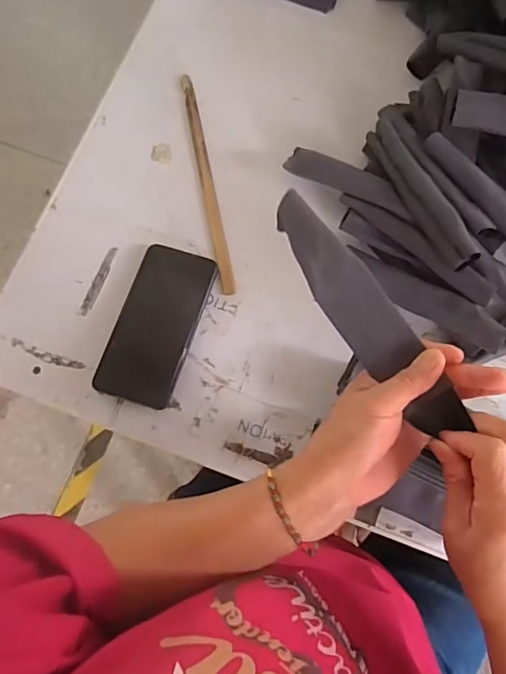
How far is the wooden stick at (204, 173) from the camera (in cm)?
55.7
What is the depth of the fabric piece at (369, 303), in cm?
36.5
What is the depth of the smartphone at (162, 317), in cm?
51.5
